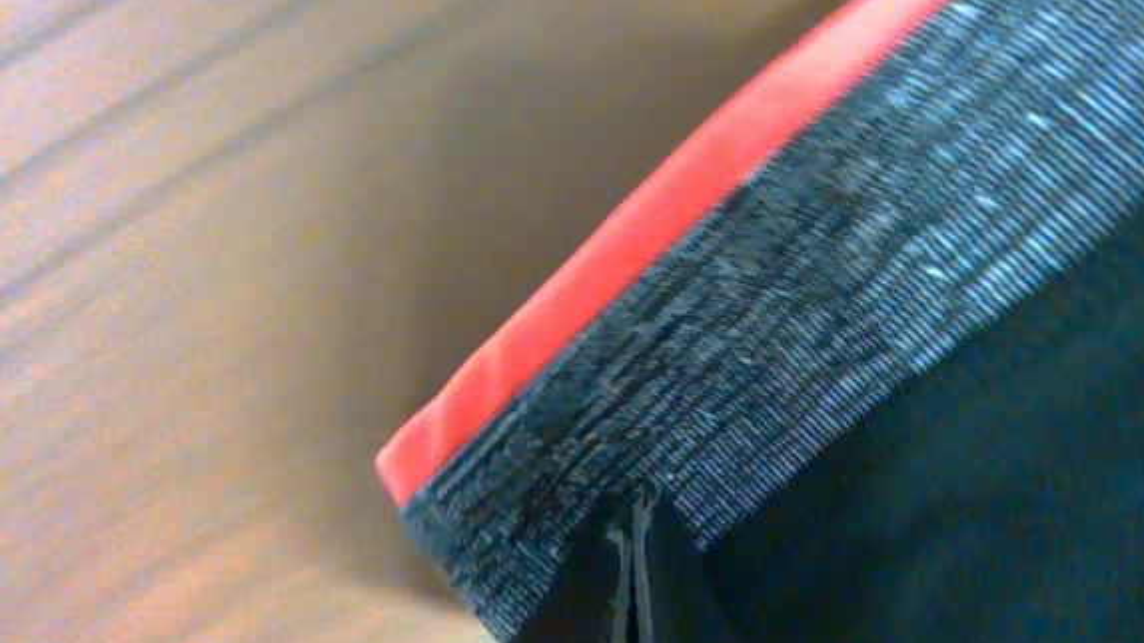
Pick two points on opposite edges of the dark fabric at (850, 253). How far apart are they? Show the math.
True span ≈ 3.9 cm
Opposite edges: (771, 162), (941, 358)
Span in pixels = √((941 − 771)² + (358 − 162)²) = 259 px
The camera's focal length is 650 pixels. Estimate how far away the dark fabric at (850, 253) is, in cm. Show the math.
Distance from the camera = focal length × true span / span in pixels = 650 × 3.9 / 259 = 9.8 cm
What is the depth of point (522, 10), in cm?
10.3
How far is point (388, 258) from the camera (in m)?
0.105
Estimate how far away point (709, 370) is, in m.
0.096
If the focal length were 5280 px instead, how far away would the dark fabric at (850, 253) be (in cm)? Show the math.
Distance from the camera = focal length × true span / span in pixels = 5280 × 3.9 / 259 = 79.5 cm
